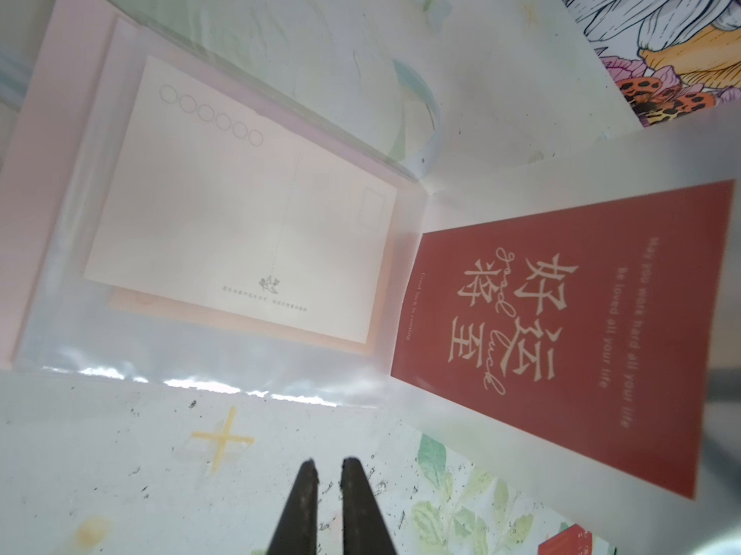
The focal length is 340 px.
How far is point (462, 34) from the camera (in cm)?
27.3
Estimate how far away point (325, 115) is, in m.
0.205
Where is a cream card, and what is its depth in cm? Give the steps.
Location: (245, 223)
Edges: (115, 166), (385, 241)
Size in the image = sqrt((385 - 115)^2 + (241 - 166)^2) = 280 px
Actual size ≈ 14.4 cm
Depth = focal length * actual size / size in the image = 340 * 14.4 / 280 = 17.5 cm
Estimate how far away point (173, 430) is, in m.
0.165
